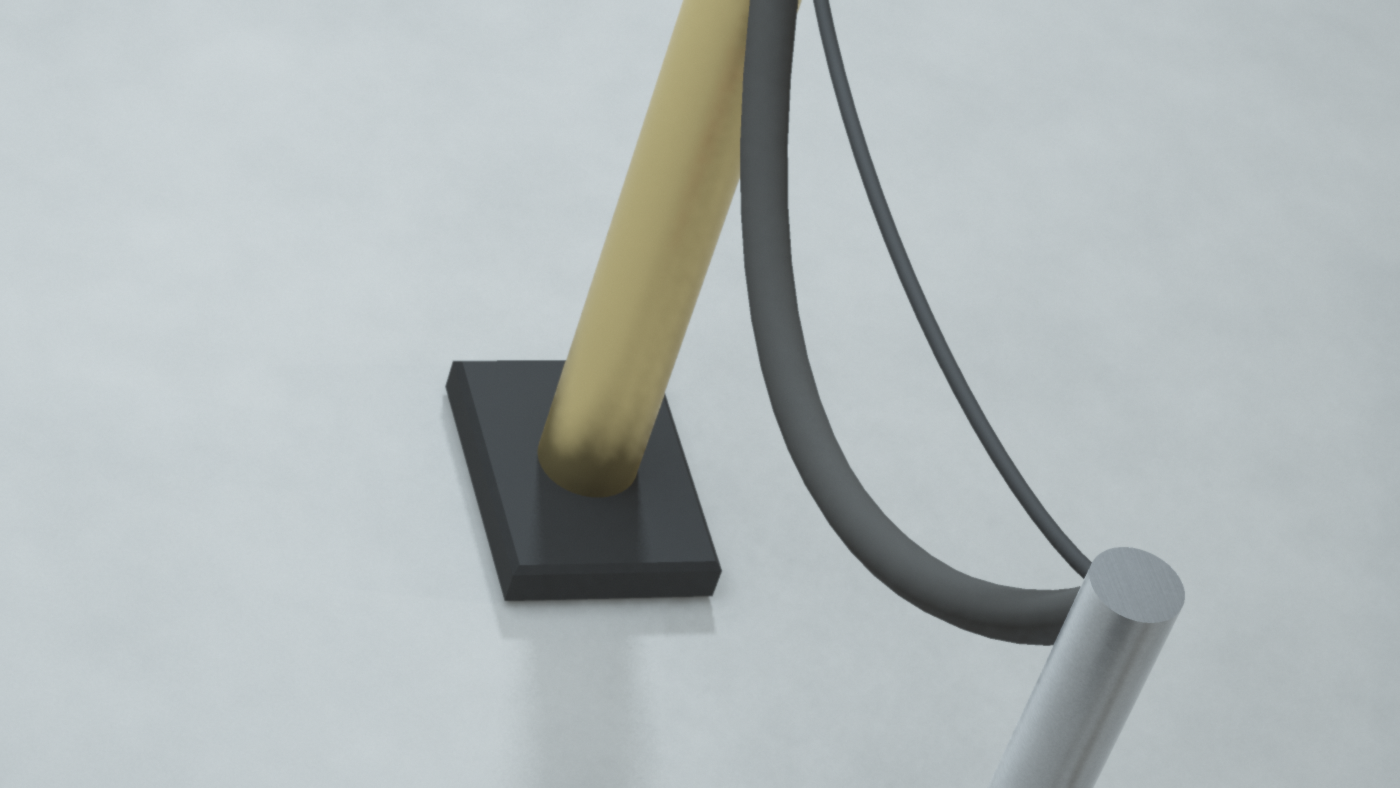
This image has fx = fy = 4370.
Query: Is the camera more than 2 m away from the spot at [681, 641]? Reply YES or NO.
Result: NO.
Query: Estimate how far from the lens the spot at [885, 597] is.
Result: I'd say 1.26 m.
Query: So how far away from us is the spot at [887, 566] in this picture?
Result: 1.02 m from the camera.
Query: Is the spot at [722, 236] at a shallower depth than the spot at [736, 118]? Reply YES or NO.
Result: NO.
